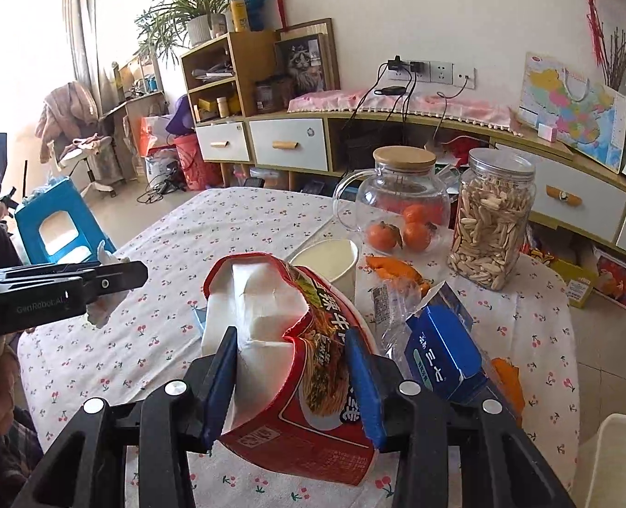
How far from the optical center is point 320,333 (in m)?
0.109

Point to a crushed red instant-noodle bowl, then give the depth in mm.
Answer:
[295,379], 91 mm

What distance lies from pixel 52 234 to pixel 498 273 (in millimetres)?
2650

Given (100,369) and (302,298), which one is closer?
(302,298)

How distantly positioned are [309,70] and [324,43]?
5.93 inches

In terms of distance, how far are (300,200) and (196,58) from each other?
3.816 feet

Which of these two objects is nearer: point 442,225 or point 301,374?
point 301,374

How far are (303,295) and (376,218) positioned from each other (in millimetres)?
274

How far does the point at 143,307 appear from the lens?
335mm

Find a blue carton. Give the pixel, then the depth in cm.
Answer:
(443,356), 12.5 cm

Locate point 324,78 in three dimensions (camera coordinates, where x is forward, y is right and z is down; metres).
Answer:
(1.070, 0.061, -0.762)

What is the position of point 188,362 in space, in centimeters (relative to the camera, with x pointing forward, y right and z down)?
(25.9, -12.7, 11.1)

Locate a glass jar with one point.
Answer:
(404, 194)

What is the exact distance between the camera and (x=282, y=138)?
3.426 ft

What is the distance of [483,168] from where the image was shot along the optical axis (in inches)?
10.11

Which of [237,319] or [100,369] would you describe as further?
[100,369]

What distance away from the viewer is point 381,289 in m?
0.254

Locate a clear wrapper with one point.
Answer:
(381,305)

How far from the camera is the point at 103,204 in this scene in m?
1.851

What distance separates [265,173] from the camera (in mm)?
1225

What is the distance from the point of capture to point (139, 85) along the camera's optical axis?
5.856 feet
